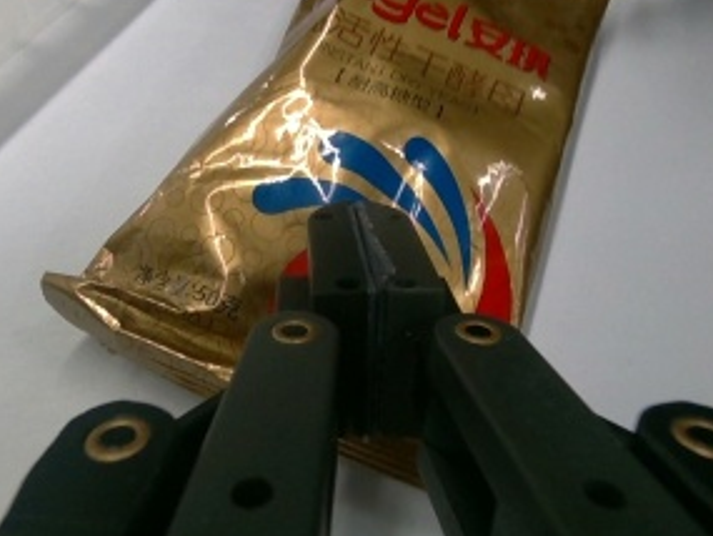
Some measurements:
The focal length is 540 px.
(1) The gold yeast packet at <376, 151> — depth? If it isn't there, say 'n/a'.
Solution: around 11.0 cm
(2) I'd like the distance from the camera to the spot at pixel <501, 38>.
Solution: around 13.3 cm
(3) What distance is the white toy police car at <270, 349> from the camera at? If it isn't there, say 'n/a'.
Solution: n/a
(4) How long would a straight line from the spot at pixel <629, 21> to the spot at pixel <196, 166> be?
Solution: around 17.6 cm
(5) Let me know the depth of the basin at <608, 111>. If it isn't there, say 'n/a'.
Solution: n/a
